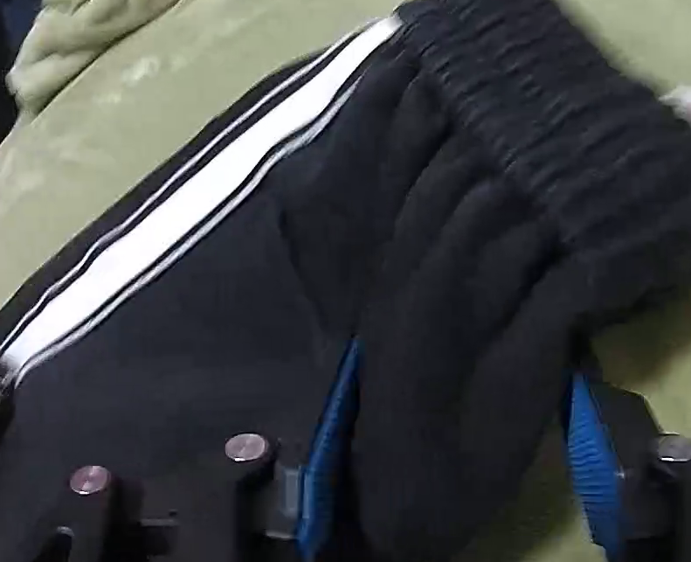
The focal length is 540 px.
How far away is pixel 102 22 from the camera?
681 mm

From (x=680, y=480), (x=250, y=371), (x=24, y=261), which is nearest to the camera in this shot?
(x=680, y=480)

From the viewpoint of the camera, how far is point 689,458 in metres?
0.067

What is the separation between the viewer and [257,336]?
7.50 inches

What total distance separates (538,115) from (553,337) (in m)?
0.055

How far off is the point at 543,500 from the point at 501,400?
0.142ft

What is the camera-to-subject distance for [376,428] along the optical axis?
111mm

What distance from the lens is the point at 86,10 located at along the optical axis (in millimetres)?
675

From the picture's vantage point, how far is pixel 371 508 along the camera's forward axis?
0.106 metres

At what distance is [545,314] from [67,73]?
2.921ft

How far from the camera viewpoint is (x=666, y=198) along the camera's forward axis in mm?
99

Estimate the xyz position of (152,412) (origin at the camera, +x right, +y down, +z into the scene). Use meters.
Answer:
(-0.077, 0.052, 0.197)

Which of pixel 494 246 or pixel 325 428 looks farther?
pixel 494 246

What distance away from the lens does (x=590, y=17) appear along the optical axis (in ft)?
0.696

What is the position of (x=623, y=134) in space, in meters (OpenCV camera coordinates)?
(0.062, -0.033, 0.107)

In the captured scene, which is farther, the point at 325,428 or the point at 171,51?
the point at 171,51

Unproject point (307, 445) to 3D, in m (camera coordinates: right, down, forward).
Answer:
(-0.007, 0.027, 0.086)

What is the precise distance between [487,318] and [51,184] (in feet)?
1.758

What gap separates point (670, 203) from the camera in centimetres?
9.9

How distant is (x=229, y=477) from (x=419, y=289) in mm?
63

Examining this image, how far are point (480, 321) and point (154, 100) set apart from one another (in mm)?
430

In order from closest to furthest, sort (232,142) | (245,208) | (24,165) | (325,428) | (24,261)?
(325,428)
(245,208)
(232,142)
(24,261)
(24,165)

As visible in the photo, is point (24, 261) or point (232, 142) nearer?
point (232, 142)
